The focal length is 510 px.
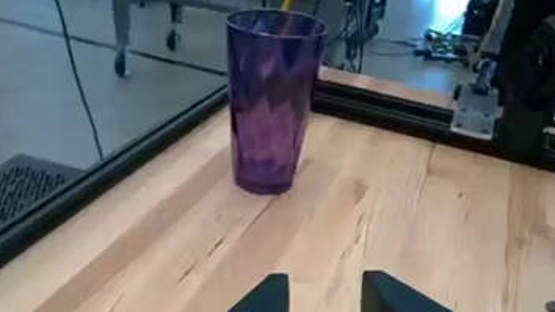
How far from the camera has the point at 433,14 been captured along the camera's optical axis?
4.43 metres

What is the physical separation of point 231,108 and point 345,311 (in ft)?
0.70

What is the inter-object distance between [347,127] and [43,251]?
0.39m

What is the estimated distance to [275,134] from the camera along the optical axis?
468 mm

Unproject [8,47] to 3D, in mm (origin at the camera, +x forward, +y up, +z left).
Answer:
(3153, 647, 1627)

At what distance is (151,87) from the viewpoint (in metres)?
2.81

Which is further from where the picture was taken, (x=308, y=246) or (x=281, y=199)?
(x=281, y=199)

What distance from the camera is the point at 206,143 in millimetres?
583

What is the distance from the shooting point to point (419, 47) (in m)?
3.76

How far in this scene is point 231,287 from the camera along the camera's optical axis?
1.250ft

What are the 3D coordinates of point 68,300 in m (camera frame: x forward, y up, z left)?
(0.356, -0.104, 0.150)

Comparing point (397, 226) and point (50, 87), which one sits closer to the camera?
point (397, 226)

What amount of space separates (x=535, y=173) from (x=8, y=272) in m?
0.56

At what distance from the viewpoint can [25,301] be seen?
0.35 meters

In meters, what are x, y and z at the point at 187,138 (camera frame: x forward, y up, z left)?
(0.591, 0.018, 0.104)

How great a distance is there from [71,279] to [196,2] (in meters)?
2.82

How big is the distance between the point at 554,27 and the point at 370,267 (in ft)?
1.09

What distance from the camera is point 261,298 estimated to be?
8.8 centimetres

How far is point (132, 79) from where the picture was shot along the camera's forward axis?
2889 mm

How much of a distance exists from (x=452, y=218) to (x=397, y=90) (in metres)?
0.31

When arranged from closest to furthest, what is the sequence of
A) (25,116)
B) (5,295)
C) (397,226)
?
(5,295)
(397,226)
(25,116)

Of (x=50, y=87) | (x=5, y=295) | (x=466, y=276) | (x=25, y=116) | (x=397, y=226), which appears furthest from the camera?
(x=50, y=87)

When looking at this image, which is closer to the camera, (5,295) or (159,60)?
(5,295)
